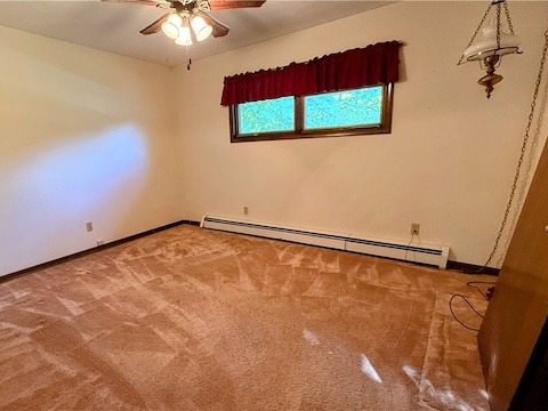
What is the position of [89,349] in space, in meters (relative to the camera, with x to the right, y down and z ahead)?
(-1.13, 0.88, 1.55)

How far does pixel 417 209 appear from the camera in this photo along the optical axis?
2.84 m

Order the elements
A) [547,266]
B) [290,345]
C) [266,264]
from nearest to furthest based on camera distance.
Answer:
[547,266] < [290,345] < [266,264]

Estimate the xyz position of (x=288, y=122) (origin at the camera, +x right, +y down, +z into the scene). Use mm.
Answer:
(140, -987, 3347)

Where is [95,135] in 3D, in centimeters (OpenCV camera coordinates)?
(-213, -83, 302)

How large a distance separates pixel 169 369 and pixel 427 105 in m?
2.87

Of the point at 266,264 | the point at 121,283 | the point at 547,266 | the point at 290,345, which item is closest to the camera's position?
the point at 547,266

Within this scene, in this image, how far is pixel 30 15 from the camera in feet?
6.91

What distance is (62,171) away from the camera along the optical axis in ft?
9.01

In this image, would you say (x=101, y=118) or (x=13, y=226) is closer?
(x=13, y=226)

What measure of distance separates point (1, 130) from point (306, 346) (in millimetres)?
3181

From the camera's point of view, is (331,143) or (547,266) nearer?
(547,266)

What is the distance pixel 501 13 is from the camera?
232 cm

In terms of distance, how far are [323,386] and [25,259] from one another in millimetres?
3002

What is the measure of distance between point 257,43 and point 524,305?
3.28 m

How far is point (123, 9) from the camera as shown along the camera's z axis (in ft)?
7.11

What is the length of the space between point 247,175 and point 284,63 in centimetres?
139

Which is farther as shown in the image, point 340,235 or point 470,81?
point 340,235

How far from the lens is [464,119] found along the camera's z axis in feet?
8.36

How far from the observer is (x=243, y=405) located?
1.27 meters

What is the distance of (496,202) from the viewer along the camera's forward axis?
2.56 m

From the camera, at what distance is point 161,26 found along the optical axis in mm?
1902

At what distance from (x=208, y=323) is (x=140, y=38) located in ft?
9.56
